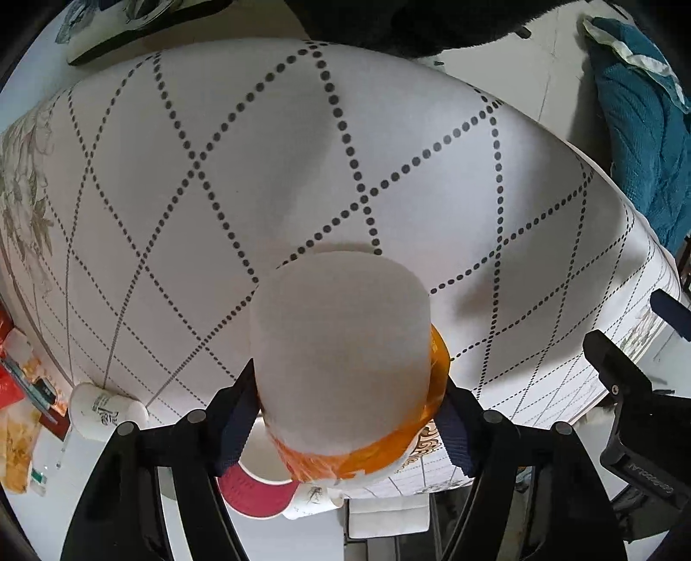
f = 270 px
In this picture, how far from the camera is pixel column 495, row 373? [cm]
It's about 18.3 cm away.
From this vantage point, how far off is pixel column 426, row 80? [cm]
It's roughly 6.9 cm from the lens.
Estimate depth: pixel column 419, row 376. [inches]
Maybe 3.6 in.
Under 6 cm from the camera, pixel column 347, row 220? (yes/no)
no
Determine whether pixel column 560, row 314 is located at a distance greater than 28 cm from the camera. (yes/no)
no
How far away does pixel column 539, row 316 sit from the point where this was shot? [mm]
About 143 mm.
